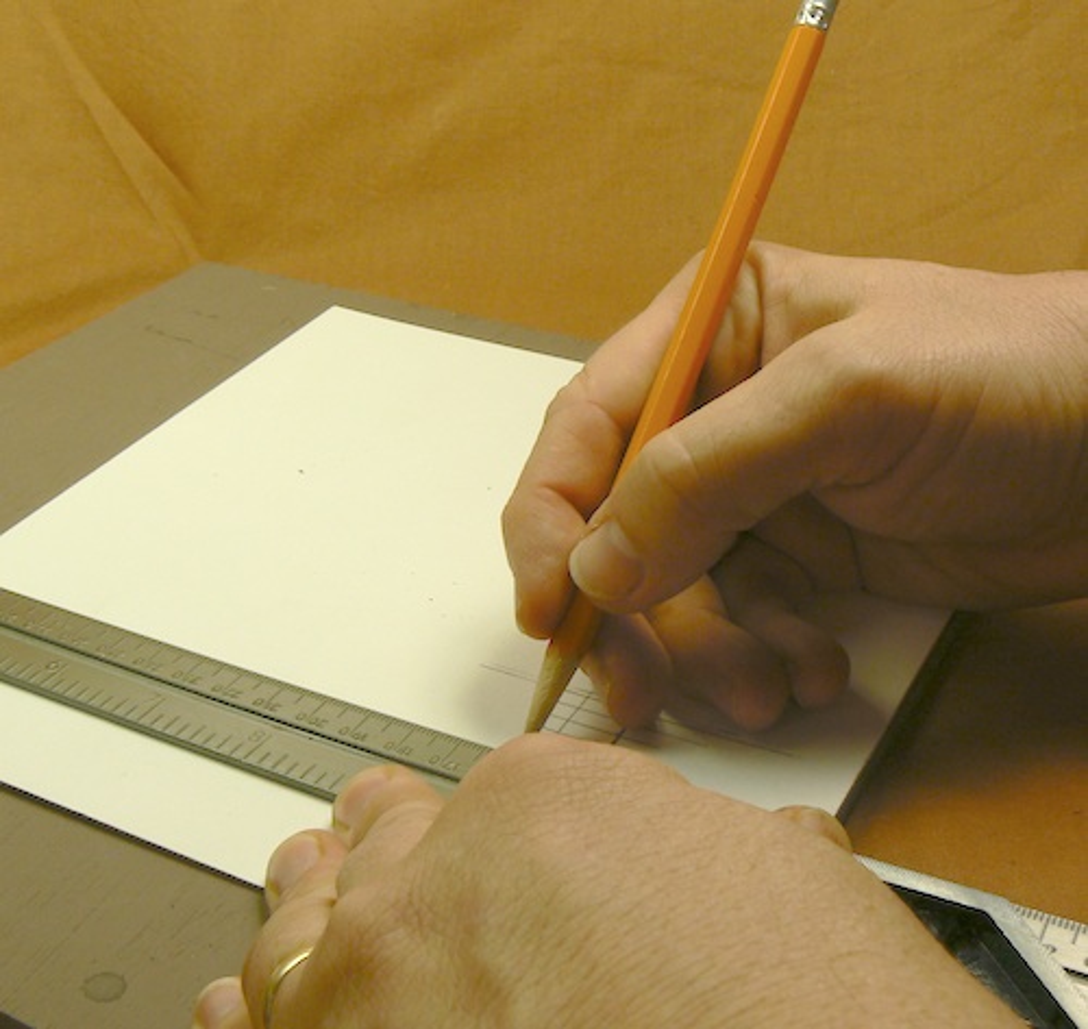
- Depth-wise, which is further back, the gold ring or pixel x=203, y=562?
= pixel x=203, y=562
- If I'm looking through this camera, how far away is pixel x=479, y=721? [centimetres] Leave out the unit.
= 44.2
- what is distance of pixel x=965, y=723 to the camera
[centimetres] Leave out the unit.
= 45.0
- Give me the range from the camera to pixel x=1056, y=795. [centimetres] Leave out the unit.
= 43.4
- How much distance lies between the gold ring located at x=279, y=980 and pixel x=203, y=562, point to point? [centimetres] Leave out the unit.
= 15.5
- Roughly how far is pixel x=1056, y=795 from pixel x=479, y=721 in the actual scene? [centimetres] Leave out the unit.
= 11.1
